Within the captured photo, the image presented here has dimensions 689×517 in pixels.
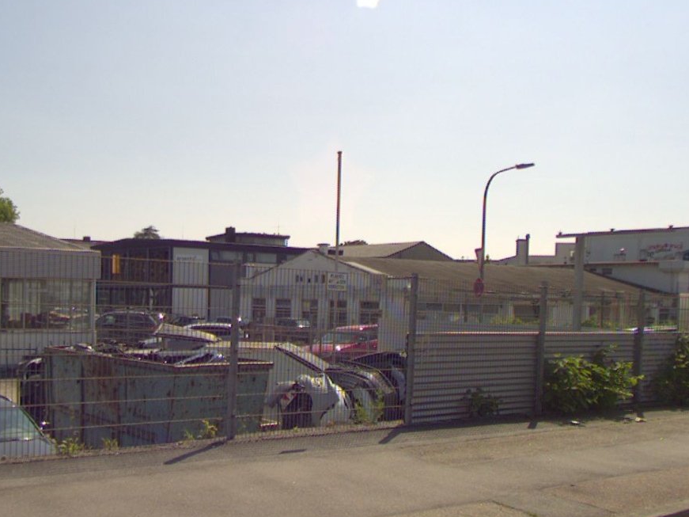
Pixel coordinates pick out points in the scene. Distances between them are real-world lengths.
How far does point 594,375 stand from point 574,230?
201 inches

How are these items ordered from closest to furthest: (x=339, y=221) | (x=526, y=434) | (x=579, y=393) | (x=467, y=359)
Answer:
1. (x=526, y=434)
2. (x=467, y=359)
3. (x=579, y=393)
4. (x=339, y=221)

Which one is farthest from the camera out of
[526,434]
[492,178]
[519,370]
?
[492,178]

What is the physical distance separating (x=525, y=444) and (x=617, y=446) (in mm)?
1170

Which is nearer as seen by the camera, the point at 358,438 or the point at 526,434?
the point at 358,438

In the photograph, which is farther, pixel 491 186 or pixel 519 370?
pixel 491 186

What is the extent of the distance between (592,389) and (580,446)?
2.78 metres

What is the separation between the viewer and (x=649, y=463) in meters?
8.29

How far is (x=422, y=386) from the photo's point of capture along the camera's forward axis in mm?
9291

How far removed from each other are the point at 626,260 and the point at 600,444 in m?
71.2

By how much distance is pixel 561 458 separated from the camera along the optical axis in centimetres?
797

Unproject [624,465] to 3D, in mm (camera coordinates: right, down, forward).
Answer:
(2643, 1931, 8058)

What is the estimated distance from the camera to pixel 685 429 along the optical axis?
34.3 ft

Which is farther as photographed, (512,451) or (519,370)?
(519,370)

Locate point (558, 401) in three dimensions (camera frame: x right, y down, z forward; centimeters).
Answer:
(275, 183, 1090)

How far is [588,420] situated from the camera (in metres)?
10.4

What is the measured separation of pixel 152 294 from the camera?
22.2ft

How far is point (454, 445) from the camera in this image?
26.5ft

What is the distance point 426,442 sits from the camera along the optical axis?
317 inches

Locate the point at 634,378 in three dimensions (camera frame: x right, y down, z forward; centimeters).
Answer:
(388, 160, 1154)

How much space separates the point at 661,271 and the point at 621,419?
223 feet

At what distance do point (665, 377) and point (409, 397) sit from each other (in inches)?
227

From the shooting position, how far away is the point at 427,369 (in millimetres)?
9314
